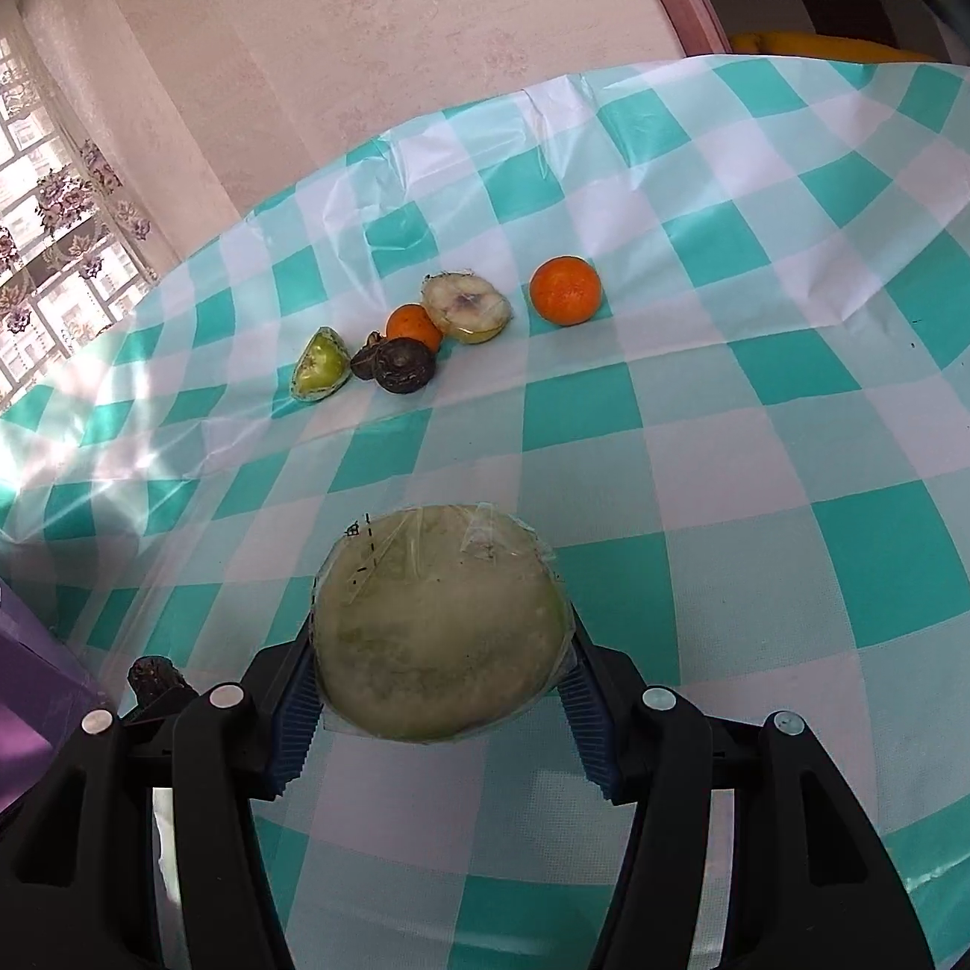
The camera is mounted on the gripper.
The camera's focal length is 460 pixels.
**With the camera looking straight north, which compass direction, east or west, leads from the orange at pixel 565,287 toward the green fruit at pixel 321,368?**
west

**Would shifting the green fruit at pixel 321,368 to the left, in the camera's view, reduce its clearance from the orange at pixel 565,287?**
no

